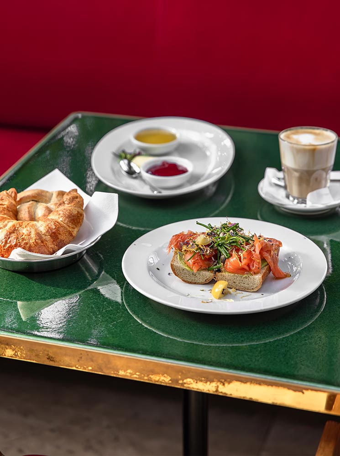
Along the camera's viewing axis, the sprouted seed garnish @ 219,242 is 1.2 m out.
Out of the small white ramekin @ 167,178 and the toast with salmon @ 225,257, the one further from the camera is the small white ramekin.
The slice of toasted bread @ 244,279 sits 1.2 m from the camera.
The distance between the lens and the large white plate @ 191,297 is 1.2 m.
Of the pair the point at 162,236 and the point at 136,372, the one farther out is the point at 162,236.
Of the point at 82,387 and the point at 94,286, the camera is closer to the point at 94,286.
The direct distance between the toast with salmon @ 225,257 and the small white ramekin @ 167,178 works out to 0.3 m.
